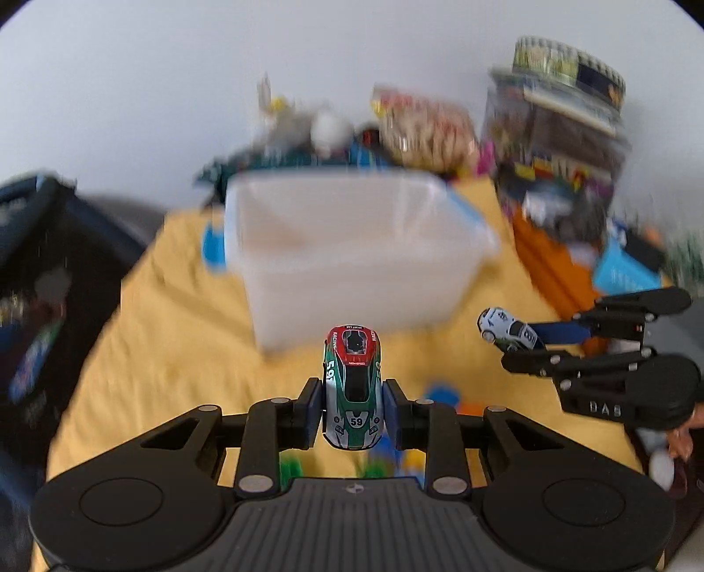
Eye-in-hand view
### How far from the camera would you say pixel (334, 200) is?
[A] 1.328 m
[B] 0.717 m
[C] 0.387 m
[C] 0.387 m

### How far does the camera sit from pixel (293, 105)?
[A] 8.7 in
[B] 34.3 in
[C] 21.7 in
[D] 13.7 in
[C] 21.7 in

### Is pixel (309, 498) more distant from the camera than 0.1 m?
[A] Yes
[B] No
[B] No

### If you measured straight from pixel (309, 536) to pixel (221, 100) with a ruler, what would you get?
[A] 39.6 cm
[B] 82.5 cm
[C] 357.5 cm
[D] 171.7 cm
[B] 82.5 cm

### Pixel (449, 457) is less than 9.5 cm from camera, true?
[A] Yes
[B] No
[A] Yes

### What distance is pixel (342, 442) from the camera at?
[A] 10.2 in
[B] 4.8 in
[B] 4.8 in

